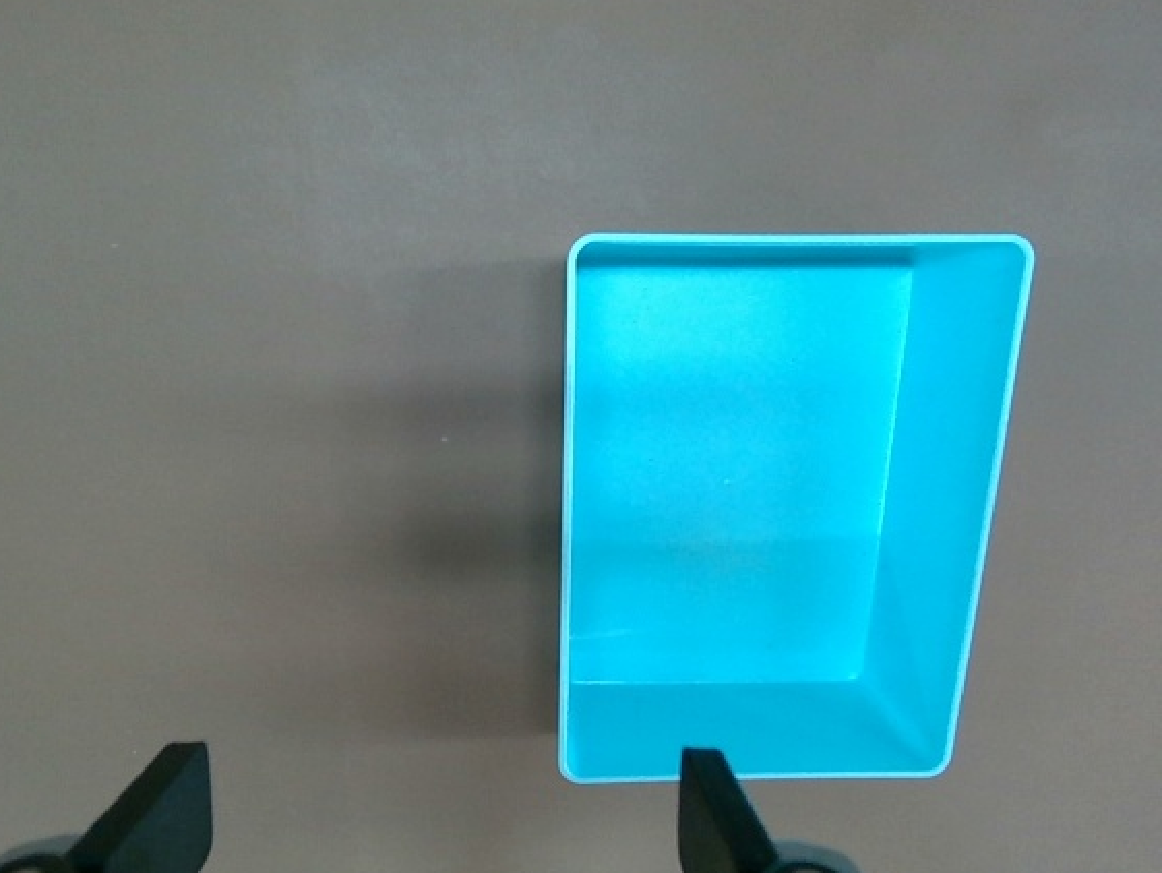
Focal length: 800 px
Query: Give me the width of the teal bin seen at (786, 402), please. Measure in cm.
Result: 25.1cm, roughly.
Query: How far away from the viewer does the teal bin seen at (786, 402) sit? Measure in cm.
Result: Looks like 52.8cm.
